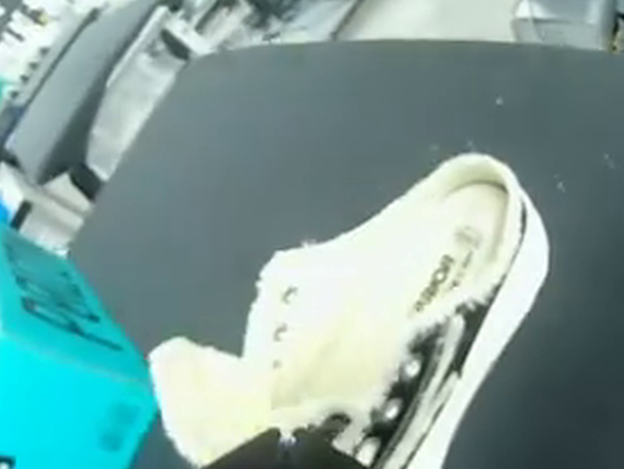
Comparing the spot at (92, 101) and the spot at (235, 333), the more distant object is the spot at (92, 101).
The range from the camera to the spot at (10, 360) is 10.9 in.
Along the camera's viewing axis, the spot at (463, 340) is 7.2 in out.
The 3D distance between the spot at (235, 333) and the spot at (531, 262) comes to 8.9 in.
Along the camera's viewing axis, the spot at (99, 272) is 22.1 in out.
